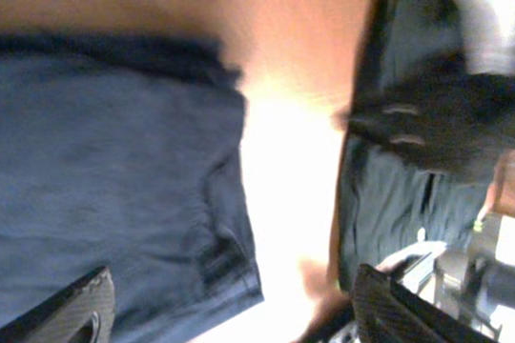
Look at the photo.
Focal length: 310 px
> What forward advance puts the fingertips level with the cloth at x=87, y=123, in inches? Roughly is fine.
6 inches
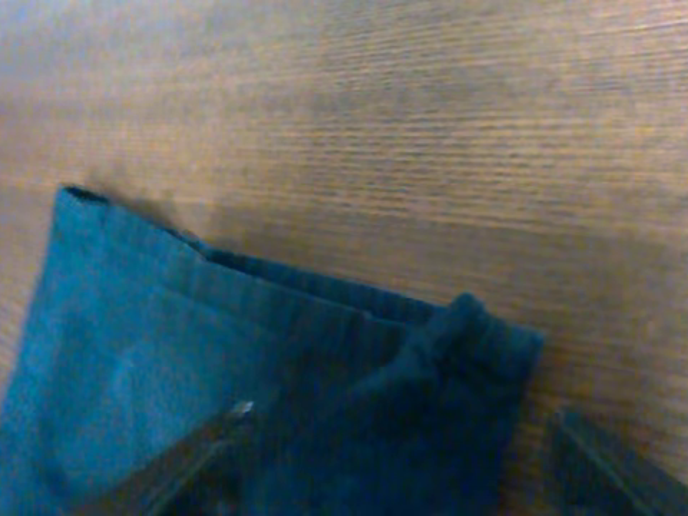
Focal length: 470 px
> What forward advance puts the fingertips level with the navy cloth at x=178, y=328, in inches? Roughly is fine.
3 inches
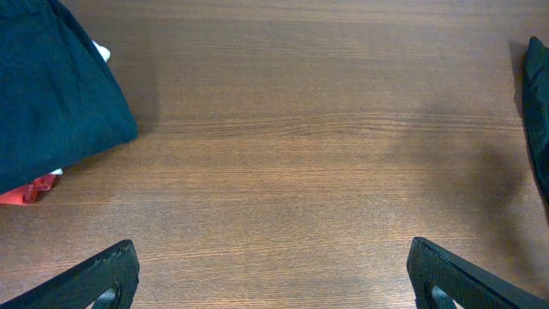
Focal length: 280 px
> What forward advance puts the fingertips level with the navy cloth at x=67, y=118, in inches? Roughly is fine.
9 inches
